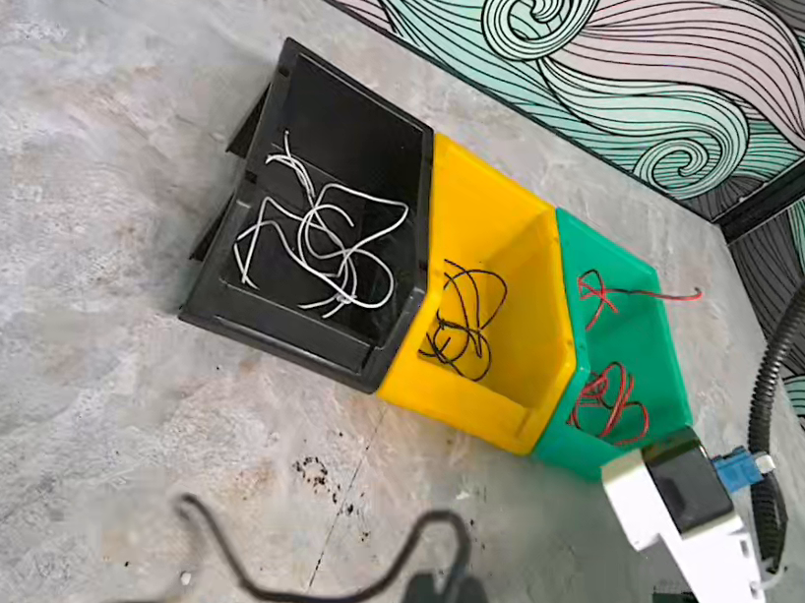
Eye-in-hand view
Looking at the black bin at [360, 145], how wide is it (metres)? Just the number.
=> 0.12
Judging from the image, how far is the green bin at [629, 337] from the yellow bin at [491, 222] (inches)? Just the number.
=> 6
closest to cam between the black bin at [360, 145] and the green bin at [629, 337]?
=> black bin
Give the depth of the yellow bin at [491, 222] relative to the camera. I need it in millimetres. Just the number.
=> 531
